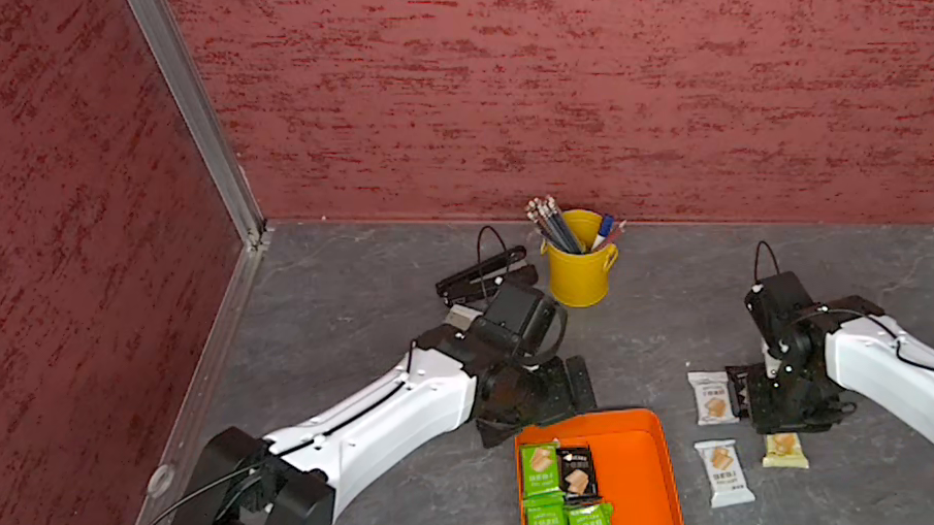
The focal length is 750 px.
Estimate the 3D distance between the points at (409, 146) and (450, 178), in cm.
8.5
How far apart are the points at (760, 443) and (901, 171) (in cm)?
54.5
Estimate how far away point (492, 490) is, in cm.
94.4
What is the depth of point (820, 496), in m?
0.94
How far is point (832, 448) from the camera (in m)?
0.99
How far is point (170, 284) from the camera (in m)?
1.04
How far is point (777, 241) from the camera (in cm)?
122.5
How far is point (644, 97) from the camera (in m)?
1.08
